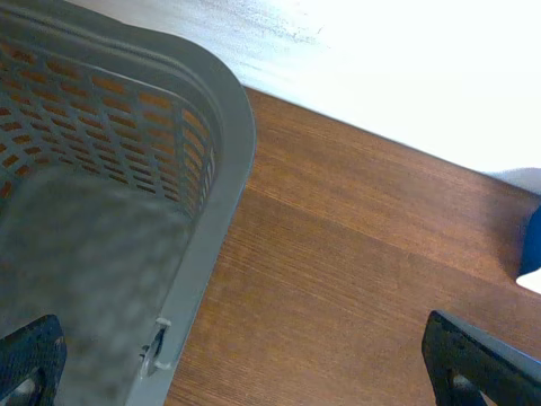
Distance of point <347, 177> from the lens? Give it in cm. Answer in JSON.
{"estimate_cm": 51.7}
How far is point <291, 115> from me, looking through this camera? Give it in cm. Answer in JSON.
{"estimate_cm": 53.6}
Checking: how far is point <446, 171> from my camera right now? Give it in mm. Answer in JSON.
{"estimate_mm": 540}
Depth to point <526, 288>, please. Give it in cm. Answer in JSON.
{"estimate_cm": 50.1}
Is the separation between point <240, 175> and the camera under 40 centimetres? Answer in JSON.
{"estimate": true}
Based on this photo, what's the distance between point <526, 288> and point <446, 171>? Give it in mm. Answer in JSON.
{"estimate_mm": 183}
